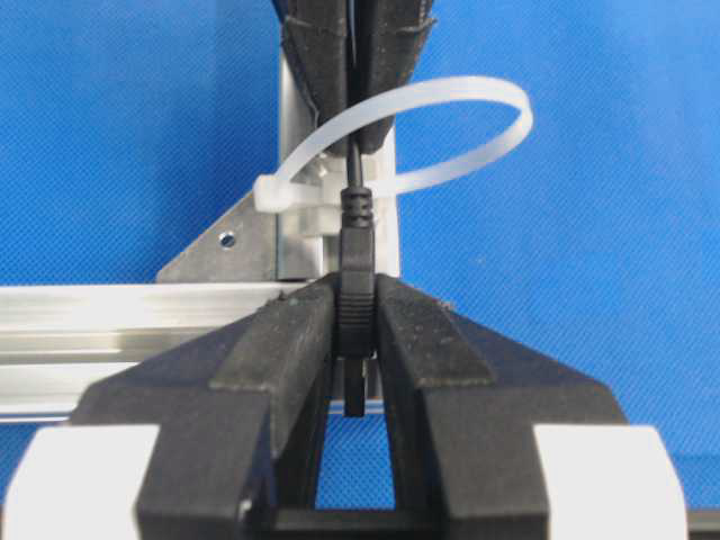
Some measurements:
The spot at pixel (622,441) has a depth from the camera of 0.068 m.
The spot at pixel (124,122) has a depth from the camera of 0.204 m.
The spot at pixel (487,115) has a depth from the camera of 0.210 m.
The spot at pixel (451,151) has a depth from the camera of 0.206 m.
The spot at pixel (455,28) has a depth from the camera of 0.218 m.
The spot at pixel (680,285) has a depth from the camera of 0.197 m.
